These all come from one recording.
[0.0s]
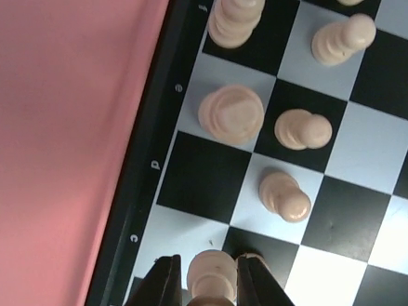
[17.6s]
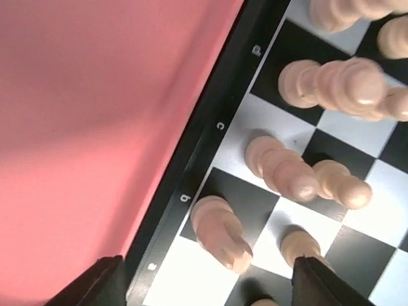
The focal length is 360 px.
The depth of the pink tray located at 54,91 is 14.1 cm.
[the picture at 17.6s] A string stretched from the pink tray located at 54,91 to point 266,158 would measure 8.6 cm.
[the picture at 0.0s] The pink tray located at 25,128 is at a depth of 15.4 cm.
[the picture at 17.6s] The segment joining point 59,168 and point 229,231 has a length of 7.6 cm.
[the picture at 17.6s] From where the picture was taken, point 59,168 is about 14.7 cm away.
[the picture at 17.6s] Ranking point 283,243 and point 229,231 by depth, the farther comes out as point 283,243.
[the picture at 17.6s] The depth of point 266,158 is 12.8 cm.
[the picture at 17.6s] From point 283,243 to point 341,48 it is 8.2 cm.
